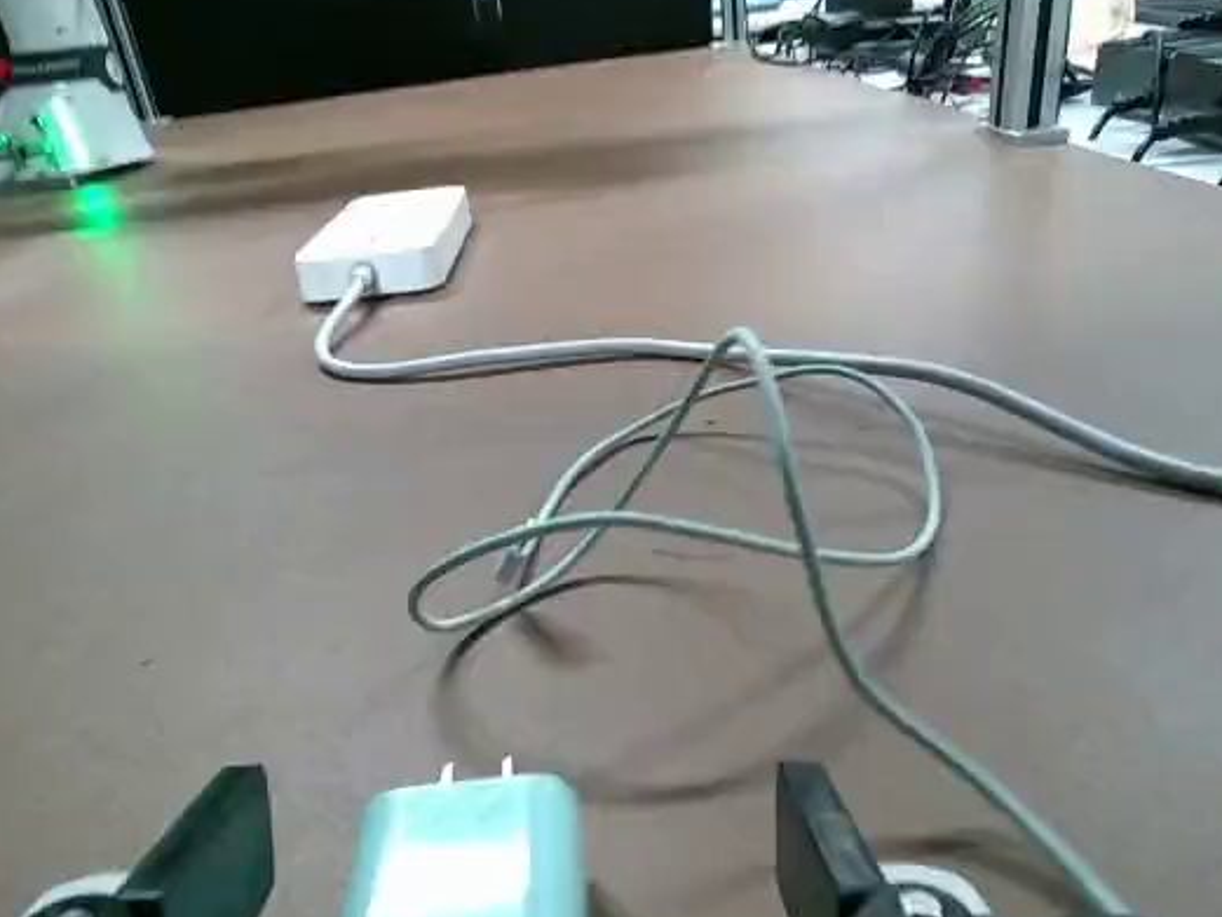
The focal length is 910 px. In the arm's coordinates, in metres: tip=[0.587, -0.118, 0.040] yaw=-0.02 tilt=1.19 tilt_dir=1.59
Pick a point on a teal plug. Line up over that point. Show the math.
Teal plug: at (465, 887)
Where the gripper would land: (540, 827)
Gap right in the picture ≈ -0.013 m
Gap up in the picture ≈ -0.011 m
Picture right, in the arm's axes = (cos(yaw), sin(yaw)) = (cos(-0.02), sin(-0.02)) = (1.000, -0.020)
Picture up, in the arm's axes = (-sin(yaw), cos(yaw)) = (0.020, 1.000)
Move = gap right × picture right + gap up × picture up = -0.013 × (1.000, -0.020) + (-0.011) × (0.020, 1.000) = (-0.013, -0.011) m
Target = tip + move = (0.587, -0.118) + (-0.013, -0.011) = (0.574, -0.129) m
Length of the move = √((-0.013)² + (-0.011)²) = 0.017 m
Lined up before moving (within 0.02 m)? 0.017 < 0.02, so yes
